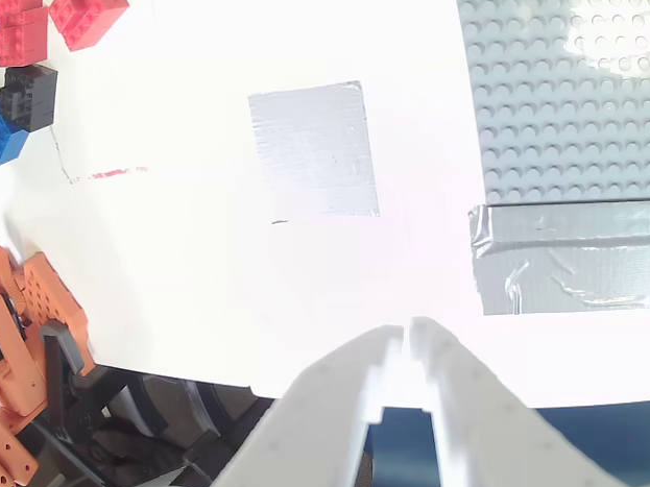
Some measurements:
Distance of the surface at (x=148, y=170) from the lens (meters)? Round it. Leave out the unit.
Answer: 0.28
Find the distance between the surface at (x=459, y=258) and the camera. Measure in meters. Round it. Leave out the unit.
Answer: 0.23
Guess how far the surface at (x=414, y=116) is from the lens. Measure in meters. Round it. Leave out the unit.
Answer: 0.21
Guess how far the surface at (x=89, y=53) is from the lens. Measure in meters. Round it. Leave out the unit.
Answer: 0.26
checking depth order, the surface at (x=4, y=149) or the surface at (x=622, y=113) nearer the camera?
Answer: surface at (x=622, y=113)
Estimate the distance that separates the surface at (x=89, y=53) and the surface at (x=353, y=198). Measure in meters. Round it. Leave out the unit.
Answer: 0.16
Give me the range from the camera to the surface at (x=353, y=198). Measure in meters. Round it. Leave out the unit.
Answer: 0.24
